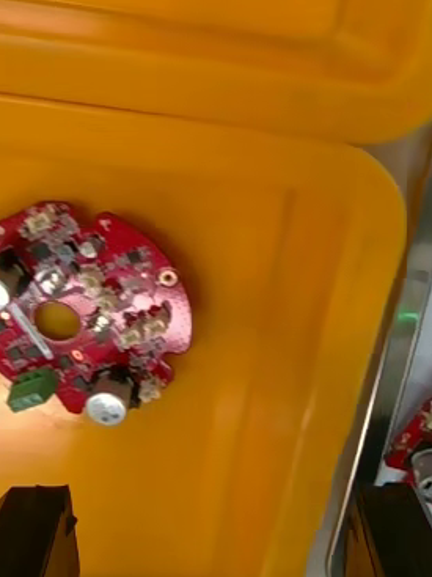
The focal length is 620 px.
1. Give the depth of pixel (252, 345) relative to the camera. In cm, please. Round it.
It's about 26 cm away.
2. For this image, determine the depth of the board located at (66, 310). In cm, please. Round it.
Estimated at 25 cm.
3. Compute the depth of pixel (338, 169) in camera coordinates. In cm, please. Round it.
Approximately 16 cm.
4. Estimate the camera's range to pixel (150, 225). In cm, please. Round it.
About 23 cm from the camera.
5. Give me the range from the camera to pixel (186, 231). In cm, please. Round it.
Depth: 24 cm.
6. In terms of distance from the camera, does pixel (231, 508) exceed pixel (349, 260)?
yes
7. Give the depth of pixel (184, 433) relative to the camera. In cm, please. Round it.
It's roughly 28 cm from the lens.
